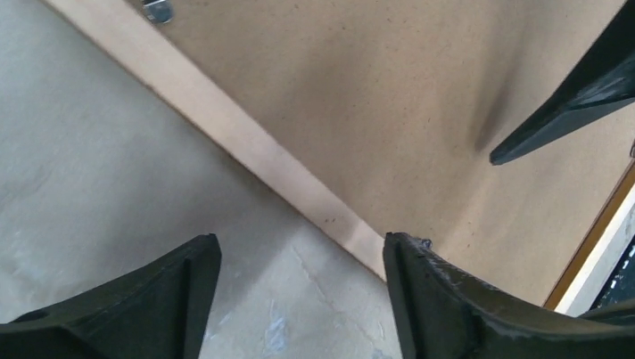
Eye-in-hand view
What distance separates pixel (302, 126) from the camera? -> About 15.6 cm.
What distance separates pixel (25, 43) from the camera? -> About 11.8 cm.
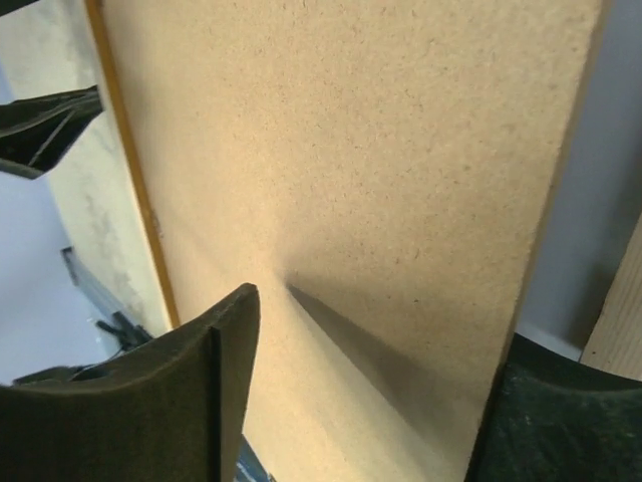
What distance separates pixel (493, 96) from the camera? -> About 6.6 cm.
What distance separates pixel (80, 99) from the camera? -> About 29.6 cm.
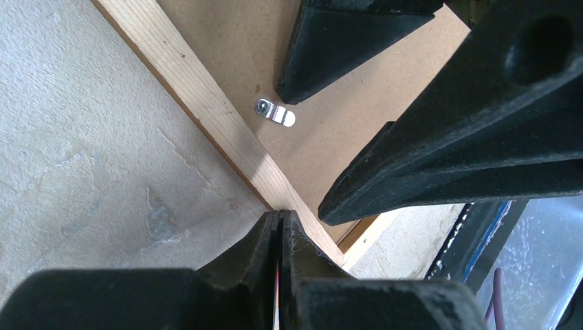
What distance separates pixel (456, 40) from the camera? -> About 20.1 cm.
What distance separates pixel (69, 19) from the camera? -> About 10.1 cm.
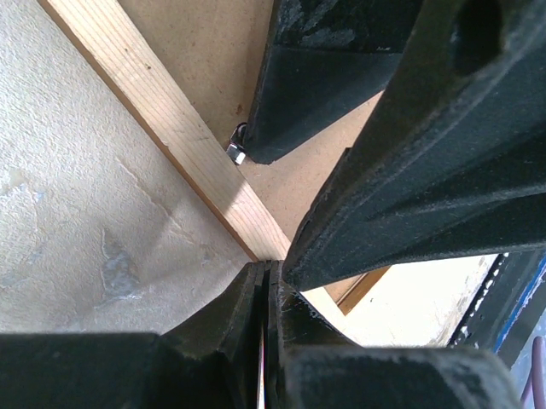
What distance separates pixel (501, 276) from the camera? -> About 28.8 cm.
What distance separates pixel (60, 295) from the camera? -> About 13.1 cm.
